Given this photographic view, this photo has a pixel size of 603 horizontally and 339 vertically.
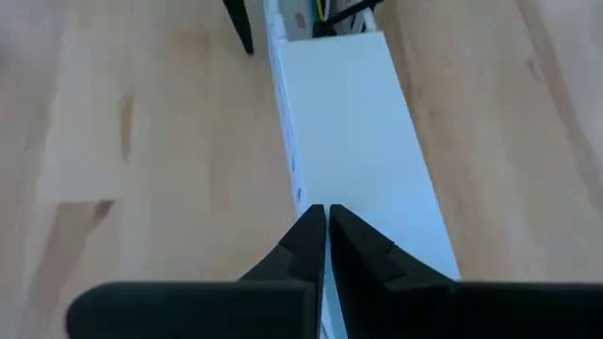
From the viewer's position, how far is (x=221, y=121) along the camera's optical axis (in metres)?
0.169

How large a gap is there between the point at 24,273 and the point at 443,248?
0.584ft

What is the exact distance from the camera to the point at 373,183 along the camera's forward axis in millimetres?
107

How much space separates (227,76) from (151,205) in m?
0.084

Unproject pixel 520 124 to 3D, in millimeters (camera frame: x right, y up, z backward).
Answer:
(135, 27, -186)

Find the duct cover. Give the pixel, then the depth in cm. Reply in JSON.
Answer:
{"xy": [354, 141], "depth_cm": 11.2}

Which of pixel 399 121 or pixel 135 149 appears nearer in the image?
pixel 399 121

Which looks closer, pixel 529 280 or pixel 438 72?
pixel 529 280

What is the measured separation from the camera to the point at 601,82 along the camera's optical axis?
202mm

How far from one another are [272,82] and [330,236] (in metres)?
0.115

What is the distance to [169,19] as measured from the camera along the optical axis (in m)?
0.188

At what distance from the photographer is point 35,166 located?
6.01 inches

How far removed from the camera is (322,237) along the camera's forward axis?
0.257ft

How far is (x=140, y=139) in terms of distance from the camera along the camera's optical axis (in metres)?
0.161

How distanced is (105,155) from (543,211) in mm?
239

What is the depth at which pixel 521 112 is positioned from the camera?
0.189m

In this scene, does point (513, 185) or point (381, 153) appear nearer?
point (381, 153)

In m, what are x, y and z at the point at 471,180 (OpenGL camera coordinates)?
(0.097, -0.007, -0.172)
